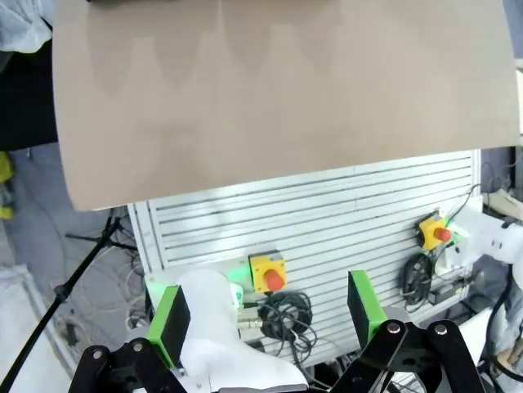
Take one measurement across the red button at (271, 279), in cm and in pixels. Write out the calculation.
True size: about 4.9 cm
Opposite edges: (265, 272), (280, 289)
Size in the image = sqrt((280 - 265)^2 + (289 - 272)^2) = 23 px
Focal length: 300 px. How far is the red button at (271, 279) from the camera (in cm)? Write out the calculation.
Depth = focal length * true size / size in the image = 300 * 4.9 / 23 = 63.9 cm
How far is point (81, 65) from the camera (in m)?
0.389
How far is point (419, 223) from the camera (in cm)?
79.4
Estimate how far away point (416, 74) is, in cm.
54.1
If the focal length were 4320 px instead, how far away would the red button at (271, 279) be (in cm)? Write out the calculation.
Depth = focal length * true size / size in the image = 4320 * 4.9 / 23 = 920.3 cm
